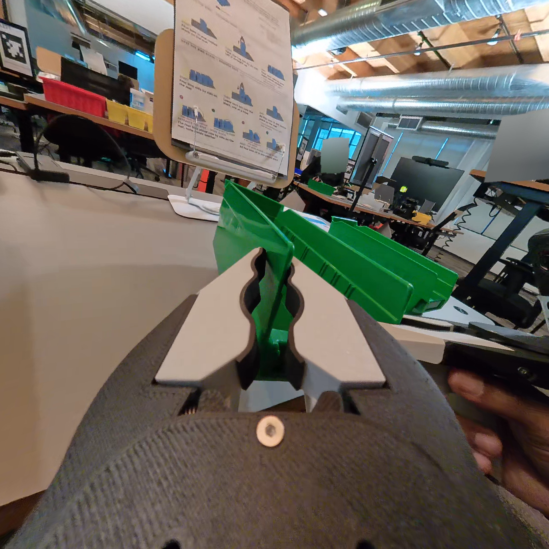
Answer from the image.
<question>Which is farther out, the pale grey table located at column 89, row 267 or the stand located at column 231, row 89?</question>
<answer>the stand</answer>
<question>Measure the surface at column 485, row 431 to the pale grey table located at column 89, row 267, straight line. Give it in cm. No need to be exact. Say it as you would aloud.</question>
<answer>forty-two centimetres</answer>
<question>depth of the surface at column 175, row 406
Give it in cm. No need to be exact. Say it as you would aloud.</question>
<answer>six centimetres</answer>
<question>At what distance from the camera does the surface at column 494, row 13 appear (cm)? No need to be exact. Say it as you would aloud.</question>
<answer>two hundred ten centimetres</answer>
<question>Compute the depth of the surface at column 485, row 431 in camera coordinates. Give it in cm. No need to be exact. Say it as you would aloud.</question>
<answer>sixteen centimetres</answer>
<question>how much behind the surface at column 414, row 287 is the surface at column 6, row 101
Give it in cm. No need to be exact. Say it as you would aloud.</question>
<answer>seventy-two centimetres</answer>
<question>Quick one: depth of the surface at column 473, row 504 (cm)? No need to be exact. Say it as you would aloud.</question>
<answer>four centimetres</answer>
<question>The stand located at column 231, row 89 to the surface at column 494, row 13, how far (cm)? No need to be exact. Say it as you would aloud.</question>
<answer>three hundred thirty centimetres</answer>
